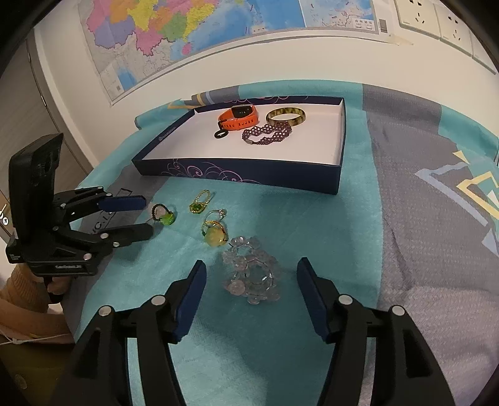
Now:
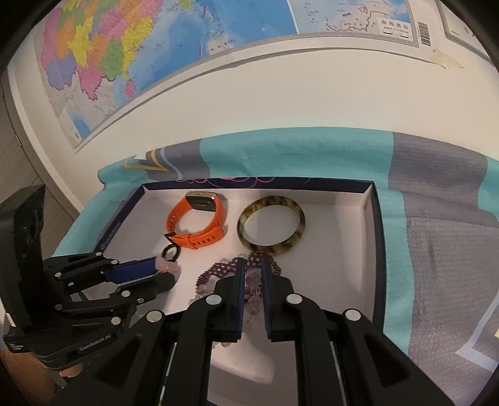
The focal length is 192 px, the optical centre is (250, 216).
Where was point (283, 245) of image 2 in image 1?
[293, 120]
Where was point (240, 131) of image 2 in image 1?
[266, 81]
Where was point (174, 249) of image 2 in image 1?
[223, 132]
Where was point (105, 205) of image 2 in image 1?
[147, 134]
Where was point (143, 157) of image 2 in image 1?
[189, 98]
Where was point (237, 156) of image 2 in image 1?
[263, 95]
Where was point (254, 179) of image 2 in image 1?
[277, 97]
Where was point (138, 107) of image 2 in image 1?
[192, 62]
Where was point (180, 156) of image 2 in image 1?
[222, 95]
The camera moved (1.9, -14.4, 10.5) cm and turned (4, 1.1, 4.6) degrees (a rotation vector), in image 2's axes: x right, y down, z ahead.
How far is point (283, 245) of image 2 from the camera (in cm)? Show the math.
In image 1: (293, 120)
Lens distortion: too large to triangulate
Estimated depth ≈ 14.6 cm
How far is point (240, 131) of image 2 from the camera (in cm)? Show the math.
In image 1: (266, 81)
Lens distortion: too large to triangulate
Estimated depth ≈ 23.8 cm
